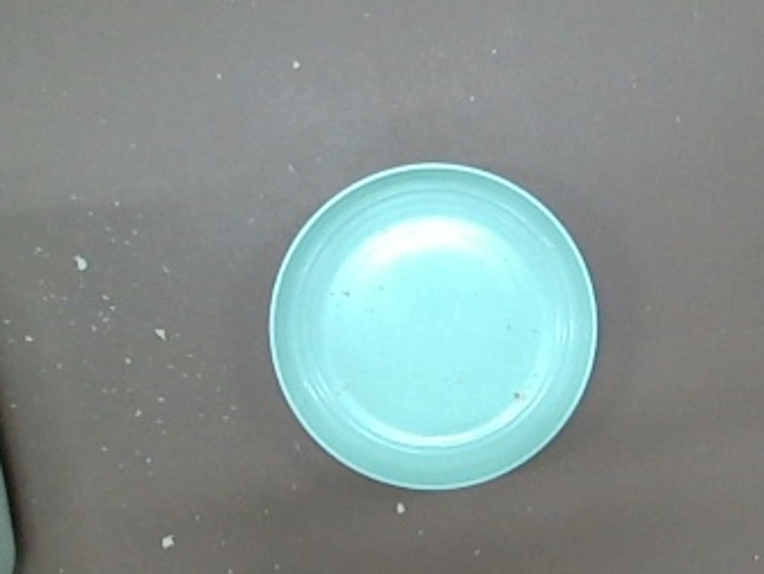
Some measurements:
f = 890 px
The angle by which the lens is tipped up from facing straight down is 3°.
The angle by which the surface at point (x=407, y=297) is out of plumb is 89°.
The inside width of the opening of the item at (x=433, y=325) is 186 millimeters.
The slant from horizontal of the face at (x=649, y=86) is 0°.
